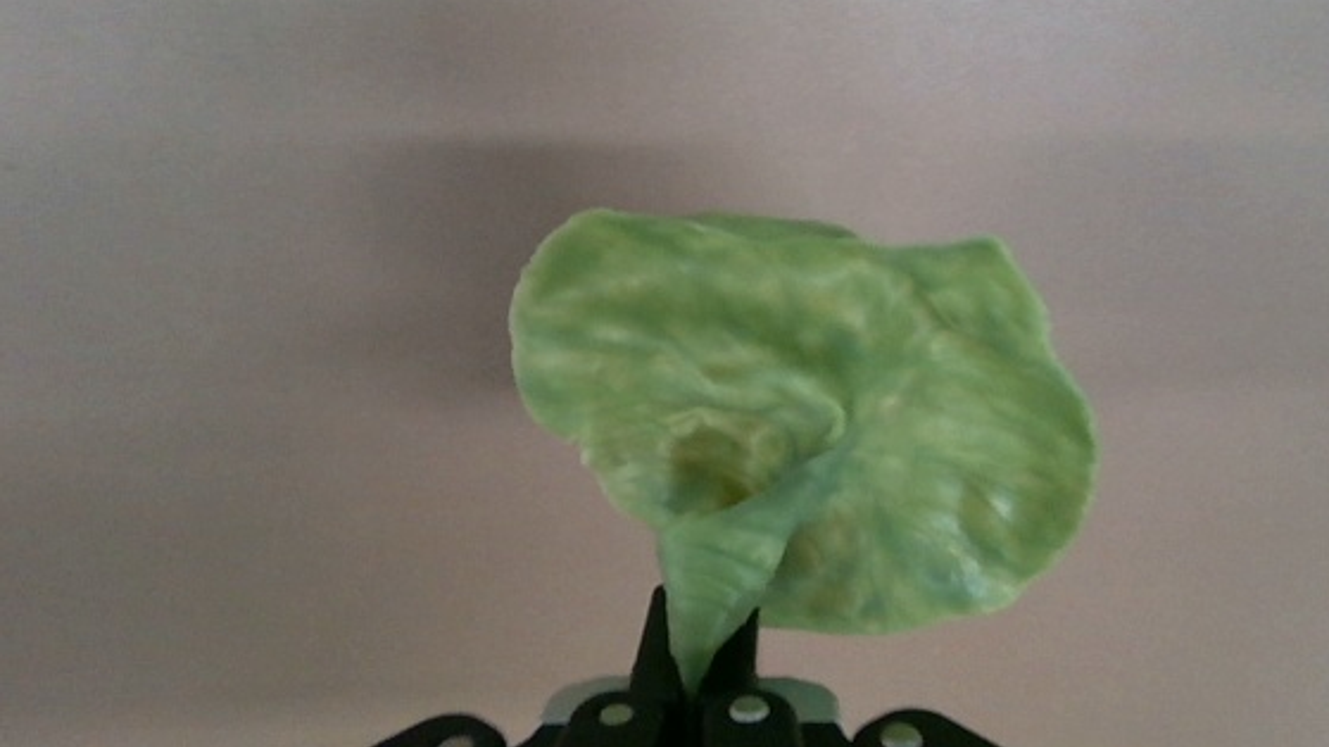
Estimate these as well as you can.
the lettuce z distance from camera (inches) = 5.7
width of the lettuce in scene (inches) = 3.2
